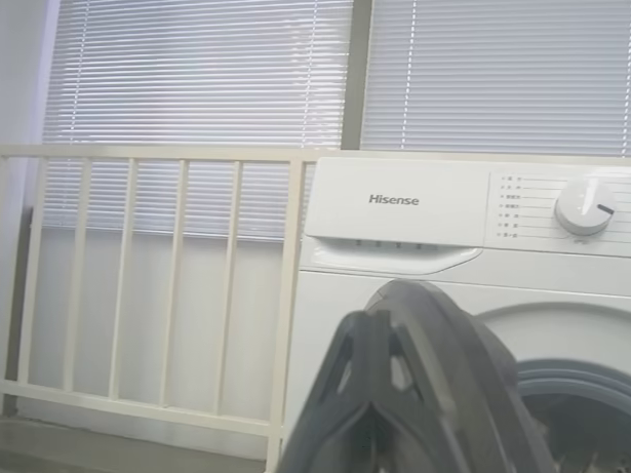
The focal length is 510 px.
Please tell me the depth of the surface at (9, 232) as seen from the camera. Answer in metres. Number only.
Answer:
1.619
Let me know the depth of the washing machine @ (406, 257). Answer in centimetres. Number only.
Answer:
50.2
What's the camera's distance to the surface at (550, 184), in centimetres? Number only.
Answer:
45.9
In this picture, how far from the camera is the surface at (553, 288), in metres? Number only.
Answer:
0.445
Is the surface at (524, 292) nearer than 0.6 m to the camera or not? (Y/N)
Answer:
Y
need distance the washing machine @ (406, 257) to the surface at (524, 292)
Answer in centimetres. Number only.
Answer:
11.9
